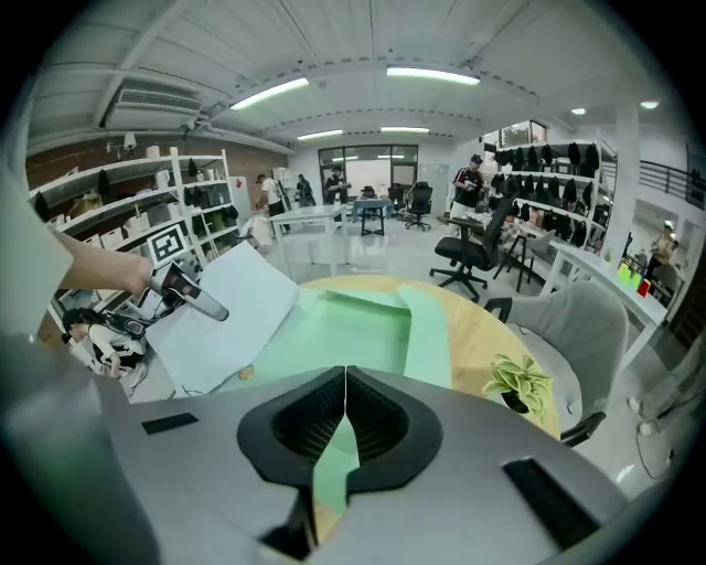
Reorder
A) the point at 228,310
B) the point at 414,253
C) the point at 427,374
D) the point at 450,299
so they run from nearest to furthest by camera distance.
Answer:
the point at 427,374
the point at 228,310
the point at 450,299
the point at 414,253

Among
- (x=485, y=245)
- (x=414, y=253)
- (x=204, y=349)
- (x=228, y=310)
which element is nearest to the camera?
(x=204, y=349)

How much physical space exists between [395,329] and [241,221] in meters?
3.587

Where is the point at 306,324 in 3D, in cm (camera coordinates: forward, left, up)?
(31.8, 8.5, -7.8)

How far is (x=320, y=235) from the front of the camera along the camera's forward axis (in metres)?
1.500

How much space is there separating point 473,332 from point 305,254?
268.0 centimetres

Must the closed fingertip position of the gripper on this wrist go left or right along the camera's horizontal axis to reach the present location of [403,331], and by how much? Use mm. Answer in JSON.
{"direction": "right", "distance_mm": 99}

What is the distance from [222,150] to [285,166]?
354.5 centimetres

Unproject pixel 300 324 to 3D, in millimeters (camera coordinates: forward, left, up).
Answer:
(320, 96, -78)

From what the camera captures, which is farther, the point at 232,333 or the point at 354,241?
the point at 354,241

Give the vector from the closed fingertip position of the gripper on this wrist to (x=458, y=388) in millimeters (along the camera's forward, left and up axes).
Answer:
(80, -158, -91)

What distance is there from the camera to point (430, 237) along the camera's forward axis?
3.214 meters

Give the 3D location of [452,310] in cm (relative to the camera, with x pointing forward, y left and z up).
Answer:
(32.2, -22.1, -5.4)

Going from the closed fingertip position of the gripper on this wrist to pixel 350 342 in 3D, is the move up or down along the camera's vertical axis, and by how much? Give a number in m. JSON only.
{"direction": "down", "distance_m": 0.045}

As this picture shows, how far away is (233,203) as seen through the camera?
2509 mm

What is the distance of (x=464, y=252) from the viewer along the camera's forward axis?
1.241m

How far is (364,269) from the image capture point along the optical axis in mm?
2159

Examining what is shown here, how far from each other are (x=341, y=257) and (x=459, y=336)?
2.269 m

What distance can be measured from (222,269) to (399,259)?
7.586 ft

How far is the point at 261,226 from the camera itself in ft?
9.358

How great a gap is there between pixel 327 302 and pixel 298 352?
0.415 feet

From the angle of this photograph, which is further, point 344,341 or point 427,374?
point 344,341

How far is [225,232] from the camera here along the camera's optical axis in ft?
8.070

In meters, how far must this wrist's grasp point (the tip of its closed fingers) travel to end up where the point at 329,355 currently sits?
0.169

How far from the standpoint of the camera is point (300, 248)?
115.93 inches

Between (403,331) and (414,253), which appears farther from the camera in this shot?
(414,253)

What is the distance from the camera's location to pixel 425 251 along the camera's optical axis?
2606mm
